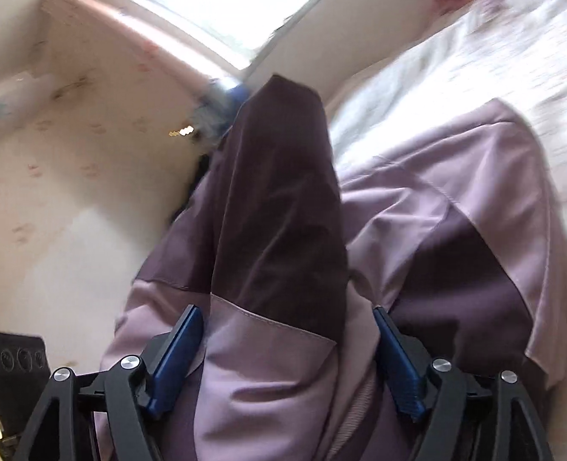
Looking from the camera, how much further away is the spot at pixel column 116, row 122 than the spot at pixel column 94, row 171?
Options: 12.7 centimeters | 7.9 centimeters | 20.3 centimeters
20.3 centimeters
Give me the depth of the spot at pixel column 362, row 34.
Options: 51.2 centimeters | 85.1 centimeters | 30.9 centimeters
85.1 centimeters
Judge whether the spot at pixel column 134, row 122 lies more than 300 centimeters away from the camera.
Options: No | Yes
No
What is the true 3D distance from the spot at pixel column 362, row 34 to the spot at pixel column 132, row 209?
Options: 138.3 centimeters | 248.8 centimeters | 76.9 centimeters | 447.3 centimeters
138.3 centimeters
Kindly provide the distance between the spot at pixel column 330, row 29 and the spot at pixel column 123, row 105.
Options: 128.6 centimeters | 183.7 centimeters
128.6 centimeters
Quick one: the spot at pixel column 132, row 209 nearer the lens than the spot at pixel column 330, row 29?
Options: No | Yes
No
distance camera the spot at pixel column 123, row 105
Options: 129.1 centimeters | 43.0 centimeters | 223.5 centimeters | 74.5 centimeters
129.1 centimeters
